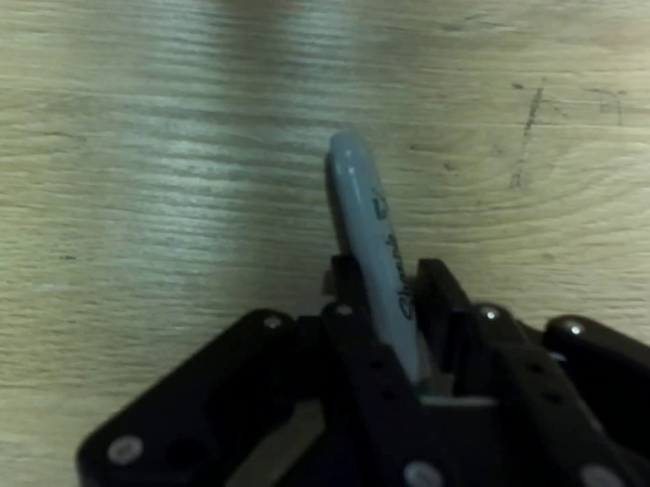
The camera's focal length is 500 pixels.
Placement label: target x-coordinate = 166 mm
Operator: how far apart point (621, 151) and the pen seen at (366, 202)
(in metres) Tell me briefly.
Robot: Roughly 0.109 m.
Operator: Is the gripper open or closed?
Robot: The gripper is partly open, with an object between its fingers.
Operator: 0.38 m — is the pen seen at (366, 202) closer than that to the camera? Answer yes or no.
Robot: yes
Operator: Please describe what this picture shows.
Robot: The picture shows a grey Sharpie marker between the black fingers of a gripper, above a light wood-grain surface.
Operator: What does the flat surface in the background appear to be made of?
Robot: Wood or wood-effect laminate.
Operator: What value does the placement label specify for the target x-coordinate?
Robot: The specified target x-coordinate is 166 mm.
